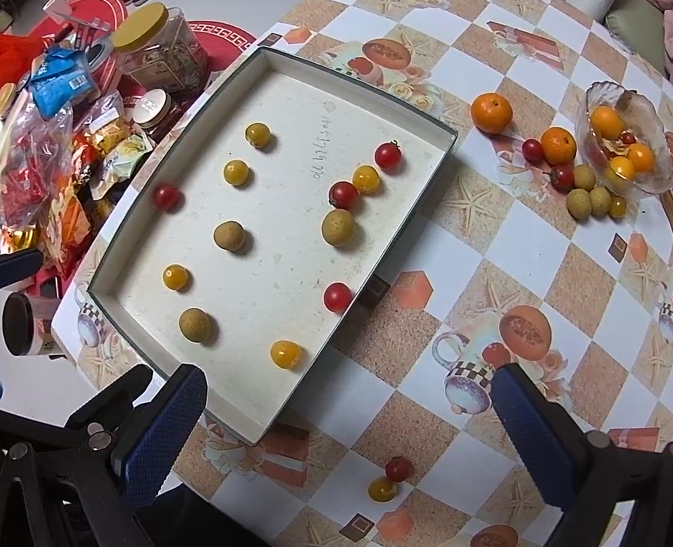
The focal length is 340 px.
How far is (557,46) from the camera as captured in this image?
0.280 metres

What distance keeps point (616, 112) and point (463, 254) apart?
271 millimetres

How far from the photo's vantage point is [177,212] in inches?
11.39

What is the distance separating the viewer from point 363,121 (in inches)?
11.21

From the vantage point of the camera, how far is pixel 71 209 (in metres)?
0.391

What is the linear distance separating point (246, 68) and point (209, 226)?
0.159 m

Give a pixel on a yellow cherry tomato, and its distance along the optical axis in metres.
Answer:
(382,489), 0.226 metres

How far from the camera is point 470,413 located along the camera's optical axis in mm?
243

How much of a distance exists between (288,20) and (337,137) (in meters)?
0.193

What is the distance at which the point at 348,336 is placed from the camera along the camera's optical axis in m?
0.263

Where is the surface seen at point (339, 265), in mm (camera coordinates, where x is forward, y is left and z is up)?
(268, -2, 6)

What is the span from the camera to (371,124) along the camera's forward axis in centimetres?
28.4

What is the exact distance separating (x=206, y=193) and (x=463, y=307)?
0.795 ft

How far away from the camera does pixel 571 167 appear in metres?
0.250

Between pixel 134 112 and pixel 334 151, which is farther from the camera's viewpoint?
pixel 134 112

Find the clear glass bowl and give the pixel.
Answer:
[656, 136]

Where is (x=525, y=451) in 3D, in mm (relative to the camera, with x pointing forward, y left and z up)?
(81, -56, -54)

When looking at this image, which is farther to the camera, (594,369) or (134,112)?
(134,112)

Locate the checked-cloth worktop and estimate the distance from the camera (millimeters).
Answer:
[473, 236], 264 millimeters

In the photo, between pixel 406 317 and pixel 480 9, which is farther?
pixel 480 9
